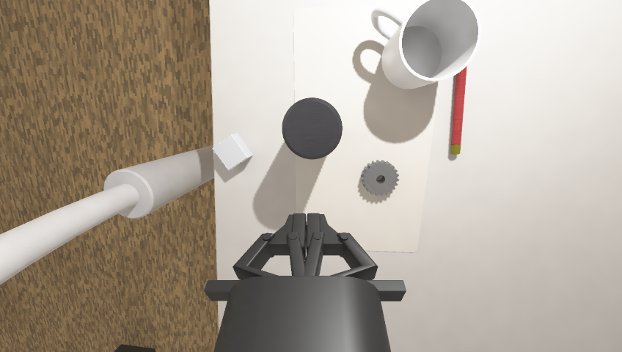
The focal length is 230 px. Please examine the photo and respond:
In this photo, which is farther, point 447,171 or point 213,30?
point 447,171

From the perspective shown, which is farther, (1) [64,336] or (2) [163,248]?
(1) [64,336]

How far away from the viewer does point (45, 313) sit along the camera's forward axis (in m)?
1.613

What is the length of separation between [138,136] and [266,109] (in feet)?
4.002

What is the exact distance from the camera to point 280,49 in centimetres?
34.5

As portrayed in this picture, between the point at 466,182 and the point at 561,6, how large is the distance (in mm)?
255

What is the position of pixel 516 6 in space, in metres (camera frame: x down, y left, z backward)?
(-0.225, -0.273, -0.311)

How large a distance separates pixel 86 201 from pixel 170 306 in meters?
1.563

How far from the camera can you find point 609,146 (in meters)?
0.346

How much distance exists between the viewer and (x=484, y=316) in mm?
435

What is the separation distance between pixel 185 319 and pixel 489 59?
1.958 m

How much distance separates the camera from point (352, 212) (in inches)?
15.77

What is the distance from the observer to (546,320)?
42.7 centimetres

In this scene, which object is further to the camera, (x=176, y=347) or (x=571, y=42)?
(x=176, y=347)

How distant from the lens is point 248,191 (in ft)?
1.333

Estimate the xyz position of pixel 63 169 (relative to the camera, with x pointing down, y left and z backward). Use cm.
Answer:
(-3.9, 139.9, -132.3)

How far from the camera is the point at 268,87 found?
0.360 metres

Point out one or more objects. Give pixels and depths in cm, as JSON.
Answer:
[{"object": "marker", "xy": [458, 111], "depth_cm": 33.8}, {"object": "mug", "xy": [428, 41], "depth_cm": 32.4}, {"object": "block", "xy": [232, 151], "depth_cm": 36.2}, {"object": "can", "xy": [312, 128], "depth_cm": 25.0}, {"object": "gear", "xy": [384, 182], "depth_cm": 36.5}]
